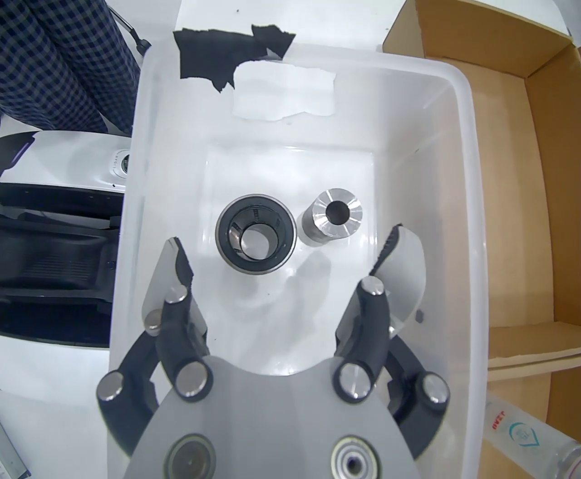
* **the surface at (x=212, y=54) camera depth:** 4.8 in
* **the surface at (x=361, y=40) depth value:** 9.2 in
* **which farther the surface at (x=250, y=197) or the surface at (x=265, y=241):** the surface at (x=265, y=241)
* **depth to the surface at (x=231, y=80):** 5.5 in
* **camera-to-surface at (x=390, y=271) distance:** 3.5 in
